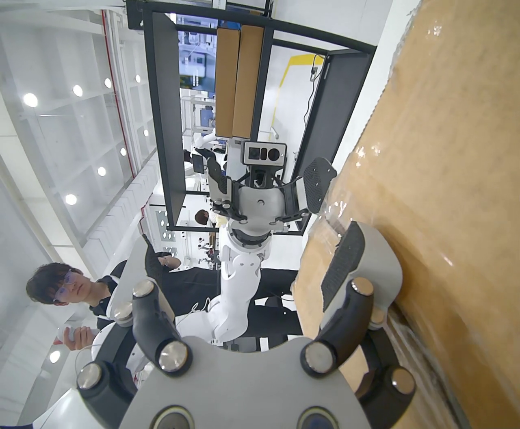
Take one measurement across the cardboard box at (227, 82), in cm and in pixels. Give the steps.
Actual size ≈ 6.4 cm
Edges: (215, 82), (236, 82)
Size in pixels = 236 - 215 = 21 px
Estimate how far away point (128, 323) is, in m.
0.073
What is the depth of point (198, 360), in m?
0.057
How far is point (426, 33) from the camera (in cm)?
7.6
